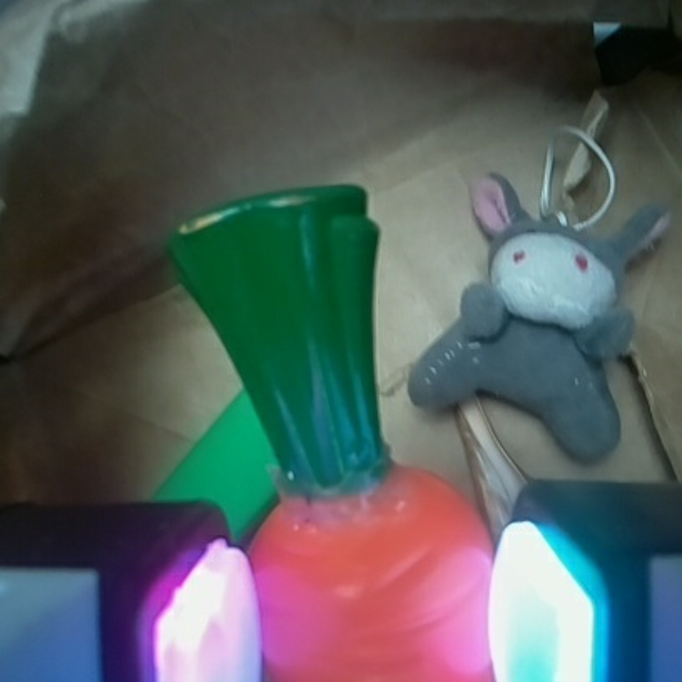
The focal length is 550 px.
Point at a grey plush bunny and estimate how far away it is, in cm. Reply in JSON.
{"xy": [532, 338], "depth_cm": 14.5}
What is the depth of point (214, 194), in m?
0.18
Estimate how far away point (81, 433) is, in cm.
18.6
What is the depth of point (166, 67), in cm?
14.2
